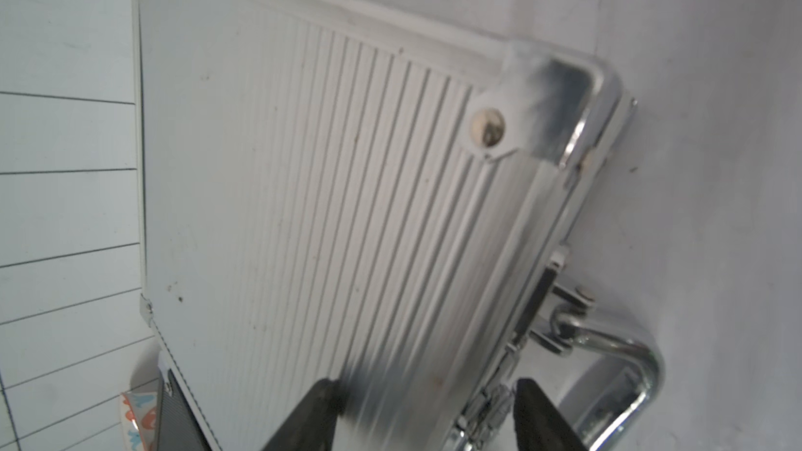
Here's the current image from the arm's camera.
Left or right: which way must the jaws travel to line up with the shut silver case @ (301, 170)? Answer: left
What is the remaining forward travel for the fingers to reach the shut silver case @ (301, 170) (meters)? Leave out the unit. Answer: 0.025
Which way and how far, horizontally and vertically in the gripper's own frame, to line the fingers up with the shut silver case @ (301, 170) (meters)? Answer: left 0.038, then up 0.055
